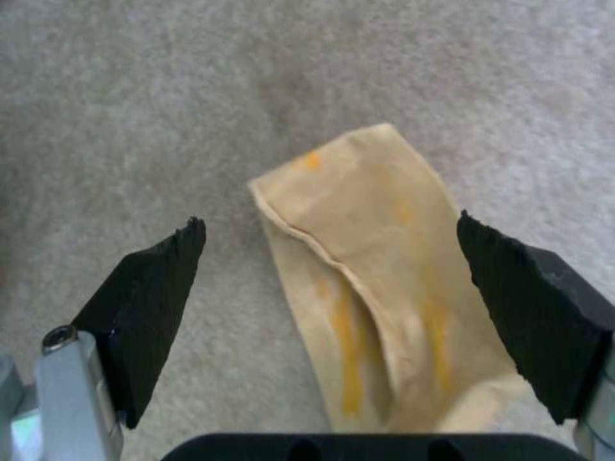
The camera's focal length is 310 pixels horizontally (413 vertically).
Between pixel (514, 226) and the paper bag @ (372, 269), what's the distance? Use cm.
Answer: 11.0 cm
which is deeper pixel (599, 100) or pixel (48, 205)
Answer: Pixel (48, 205)
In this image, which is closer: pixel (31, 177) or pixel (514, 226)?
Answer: Pixel (514, 226)
